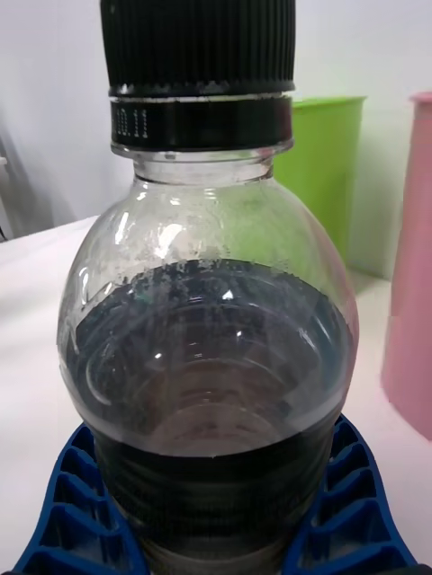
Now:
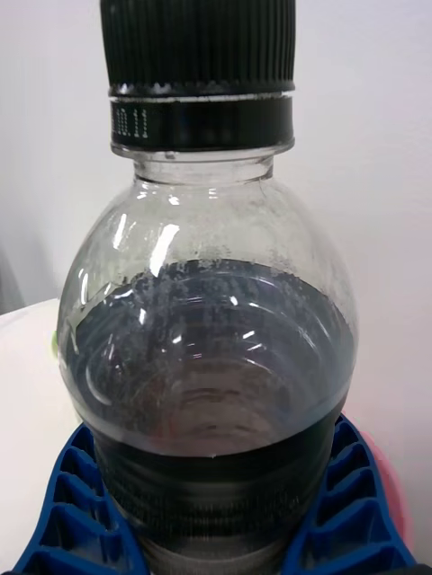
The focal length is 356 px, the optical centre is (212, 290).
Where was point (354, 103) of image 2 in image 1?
out of view
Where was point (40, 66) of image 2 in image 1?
out of view
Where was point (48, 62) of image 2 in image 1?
out of view
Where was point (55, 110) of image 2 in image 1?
out of view
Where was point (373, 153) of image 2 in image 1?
out of view
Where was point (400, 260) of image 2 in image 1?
out of view
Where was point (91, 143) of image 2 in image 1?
out of view
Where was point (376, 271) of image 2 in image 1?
out of view
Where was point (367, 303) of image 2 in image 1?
out of view
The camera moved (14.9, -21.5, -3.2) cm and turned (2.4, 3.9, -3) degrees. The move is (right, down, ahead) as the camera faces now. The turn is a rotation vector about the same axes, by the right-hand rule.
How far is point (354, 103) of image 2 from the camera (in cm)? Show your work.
In image 1: out of view, so can't triangulate
Depth: about 25.0 cm
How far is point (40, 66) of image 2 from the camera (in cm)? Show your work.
In image 1: out of view, so can't triangulate
Depth: about 59.4 cm
